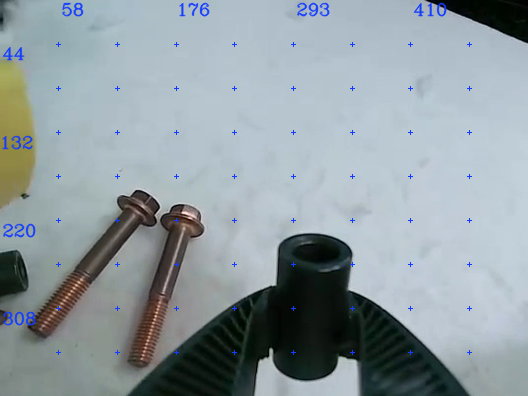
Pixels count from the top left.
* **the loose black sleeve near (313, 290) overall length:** 42 mm
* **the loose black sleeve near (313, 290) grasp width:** 23 mm
